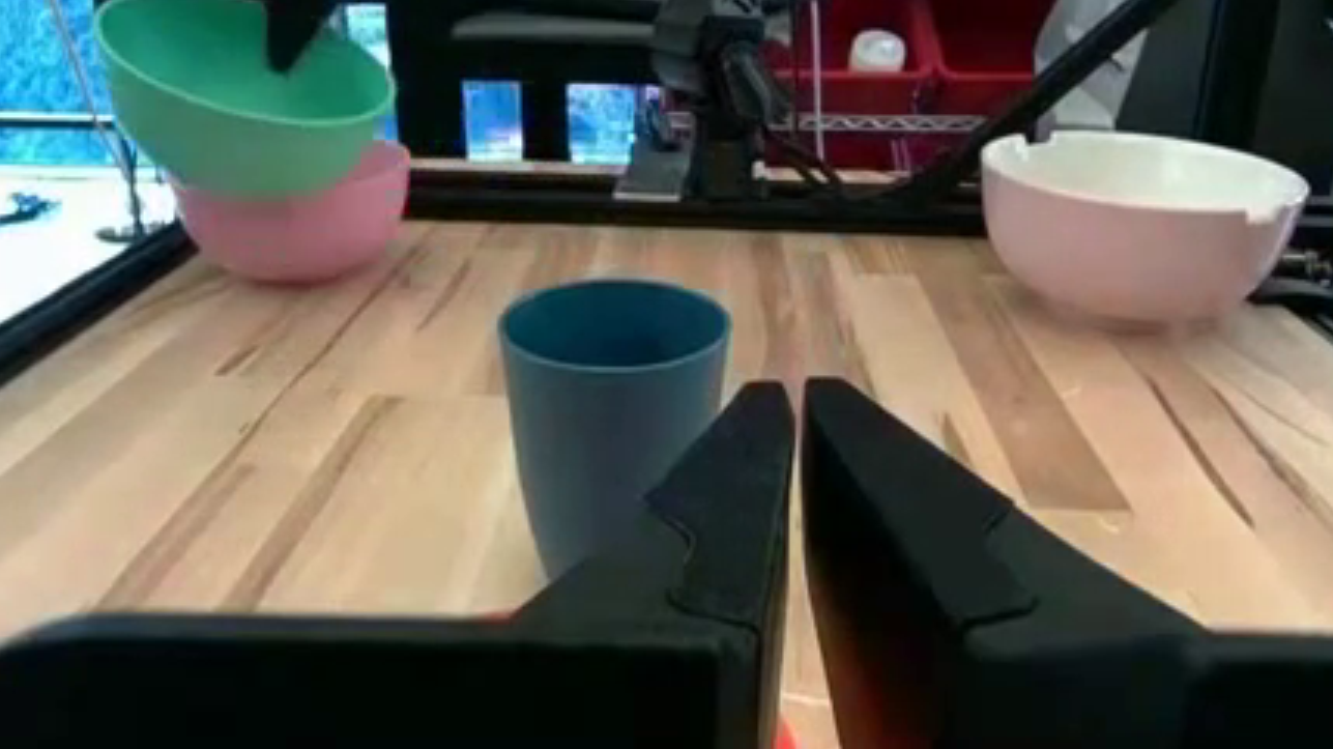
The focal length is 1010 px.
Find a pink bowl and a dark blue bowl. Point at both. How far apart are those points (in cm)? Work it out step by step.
Pink bowl: pixel (299, 212), depth ~ 58.1 cm
Dark blue bowl: pixel (613, 418), depth ~ 30.3 cm
Gap in the image plane ~ 21.7 cm
Depth gap = 58.1 - 30.3 = 27.8 cm
Distance = sqrt(gap in the image plane**2 + depth gap**2) = sqrt(21.7**2 + 27.8**2) = 35.3 cm
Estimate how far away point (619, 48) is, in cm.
104.7
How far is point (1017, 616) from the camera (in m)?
0.06
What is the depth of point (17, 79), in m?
3.23
